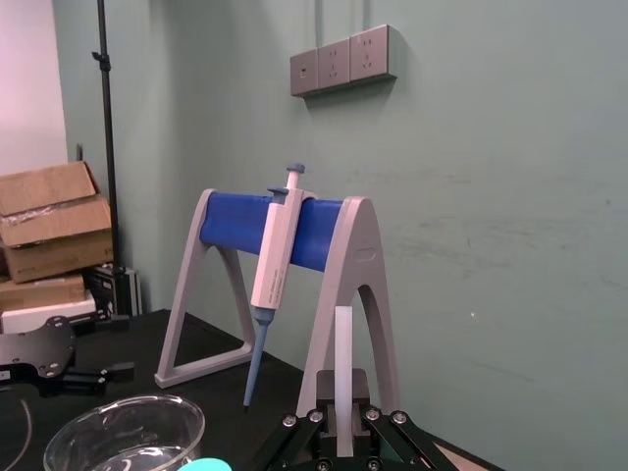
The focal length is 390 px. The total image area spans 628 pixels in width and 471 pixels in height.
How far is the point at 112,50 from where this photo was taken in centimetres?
165.1

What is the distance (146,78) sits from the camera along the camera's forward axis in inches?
57.21

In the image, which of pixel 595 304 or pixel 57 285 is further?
pixel 57 285

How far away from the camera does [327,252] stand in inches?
14.30

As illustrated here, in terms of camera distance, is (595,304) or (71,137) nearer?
(595,304)

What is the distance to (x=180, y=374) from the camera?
1.785 feet

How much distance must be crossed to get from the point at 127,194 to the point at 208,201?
1367 millimetres

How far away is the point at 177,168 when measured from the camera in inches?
53.77

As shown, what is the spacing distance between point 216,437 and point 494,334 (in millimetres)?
478

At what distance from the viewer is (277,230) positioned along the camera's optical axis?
375 millimetres

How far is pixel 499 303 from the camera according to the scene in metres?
0.647

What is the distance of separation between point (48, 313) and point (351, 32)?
4.917 ft

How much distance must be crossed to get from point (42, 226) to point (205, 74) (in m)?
0.950

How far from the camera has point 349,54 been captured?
755 mm

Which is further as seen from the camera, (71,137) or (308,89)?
(71,137)

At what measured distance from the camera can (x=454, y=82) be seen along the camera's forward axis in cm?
65.7

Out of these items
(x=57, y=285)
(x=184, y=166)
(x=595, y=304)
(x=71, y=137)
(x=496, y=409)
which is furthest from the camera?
(x=71, y=137)

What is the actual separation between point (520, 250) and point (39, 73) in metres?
2.597

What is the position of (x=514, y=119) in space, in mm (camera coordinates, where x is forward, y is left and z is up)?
(600, -308, 192)

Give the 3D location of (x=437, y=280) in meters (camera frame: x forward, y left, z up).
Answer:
(0.720, -0.222, -0.072)

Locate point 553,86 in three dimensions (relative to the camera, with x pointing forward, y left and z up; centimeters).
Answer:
(56.0, -34.5, 22.7)

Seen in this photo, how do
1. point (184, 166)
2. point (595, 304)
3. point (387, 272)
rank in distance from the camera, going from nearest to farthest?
1. point (595, 304)
2. point (387, 272)
3. point (184, 166)

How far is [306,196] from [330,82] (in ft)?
1.629
